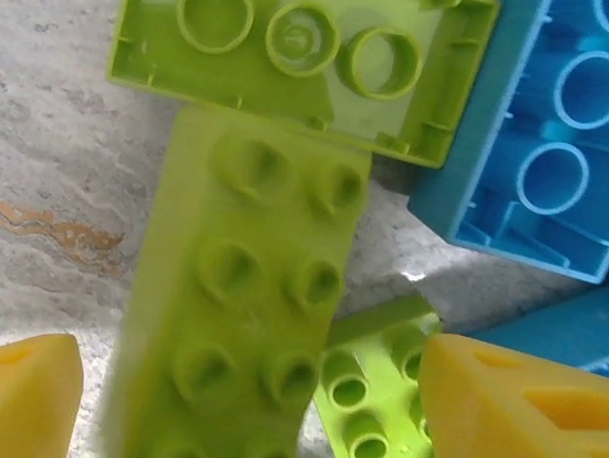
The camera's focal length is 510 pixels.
Determine, in the wrist camera frame, whether the TCP must shift up or down to point straight at the upturned blue brick located at (558, 108). Answer: up
Which vertical way does the arm shift, in its camera's picture, to aim straight at the upturned lime green brick located at (301, 44)? Answer: up
Looking at the image, does the upturned blue brick located at (558, 108) sit to the right of the end effector? Answer: yes
What would it take, sideways and vertically, for the arm to point at the long lime green brick located at (248, 288)? Round it. Don't use digits. Answer: left zero centimetres, then up two centimetres
The gripper needs to line up with the upturned lime green brick located at (301, 44); what side-to-side move does that take? Round it. Don't use digits. Answer: right one centimetre
